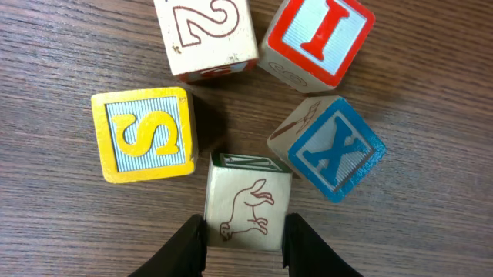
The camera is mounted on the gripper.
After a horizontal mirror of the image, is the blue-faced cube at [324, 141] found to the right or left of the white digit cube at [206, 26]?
Left
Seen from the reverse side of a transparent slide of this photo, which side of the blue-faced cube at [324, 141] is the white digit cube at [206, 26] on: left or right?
Right
